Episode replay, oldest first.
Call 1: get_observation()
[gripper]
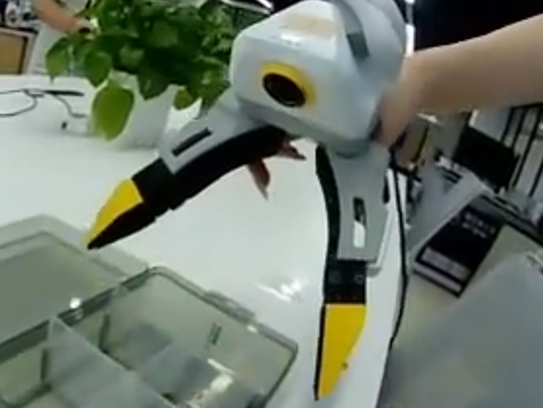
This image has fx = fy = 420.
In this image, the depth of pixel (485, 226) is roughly 2900 millimetres.
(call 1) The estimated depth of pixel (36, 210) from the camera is 370 millimetres.
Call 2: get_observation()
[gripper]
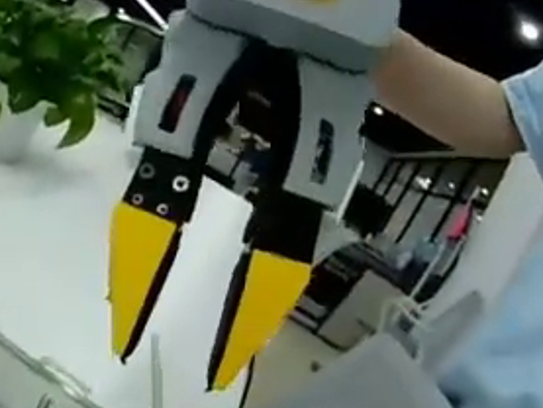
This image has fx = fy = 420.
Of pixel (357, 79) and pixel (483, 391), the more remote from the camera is pixel (483, 391).
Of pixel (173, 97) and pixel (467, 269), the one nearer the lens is pixel (173, 97).
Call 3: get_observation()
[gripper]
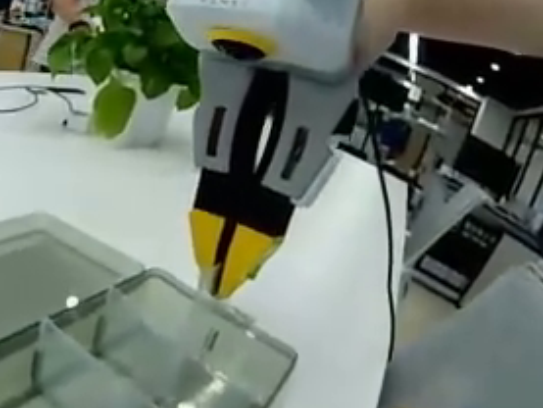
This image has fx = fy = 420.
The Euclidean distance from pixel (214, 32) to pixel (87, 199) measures 347 millimetres.
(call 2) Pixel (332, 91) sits 154 millimetres from the camera.
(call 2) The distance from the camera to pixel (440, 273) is 2820 millimetres.
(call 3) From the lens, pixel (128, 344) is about 251 millimetres away.
